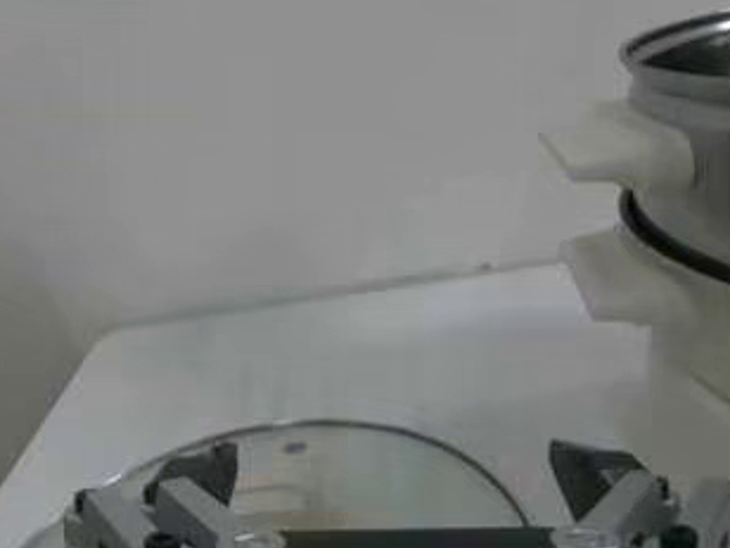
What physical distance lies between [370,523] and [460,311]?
0.267 m

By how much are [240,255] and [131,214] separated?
102 millimetres

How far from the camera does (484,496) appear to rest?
41.3 centimetres

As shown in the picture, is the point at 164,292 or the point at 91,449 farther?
the point at 164,292

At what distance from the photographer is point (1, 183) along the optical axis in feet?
2.205

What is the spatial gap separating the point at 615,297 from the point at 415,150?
37.6cm

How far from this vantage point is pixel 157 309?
72.0cm

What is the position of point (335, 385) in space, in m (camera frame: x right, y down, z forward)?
(-0.022, 0.080, 0.560)

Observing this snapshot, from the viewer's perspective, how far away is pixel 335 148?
670 millimetres

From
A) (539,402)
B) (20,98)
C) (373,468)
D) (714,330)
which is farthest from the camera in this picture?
(20,98)

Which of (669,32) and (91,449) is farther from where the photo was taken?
(91,449)

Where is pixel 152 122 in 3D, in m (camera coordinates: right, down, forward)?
(-0.180, -0.128, 0.657)

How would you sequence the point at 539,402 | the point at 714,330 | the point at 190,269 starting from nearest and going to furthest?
the point at 714,330
the point at 539,402
the point at 190,269

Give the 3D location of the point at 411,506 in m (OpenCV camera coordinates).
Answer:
(0.025, 0.124, 0.416)

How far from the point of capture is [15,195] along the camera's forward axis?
2.218ft

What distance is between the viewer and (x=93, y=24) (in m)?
0.627

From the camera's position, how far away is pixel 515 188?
68.8cm

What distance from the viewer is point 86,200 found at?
680 mm

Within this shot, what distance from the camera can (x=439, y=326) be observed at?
2.044 feet

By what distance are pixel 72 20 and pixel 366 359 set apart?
36.1cm

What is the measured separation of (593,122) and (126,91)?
440mm

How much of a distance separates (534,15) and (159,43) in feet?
1.006

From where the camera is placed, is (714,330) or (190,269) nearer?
(714,330)
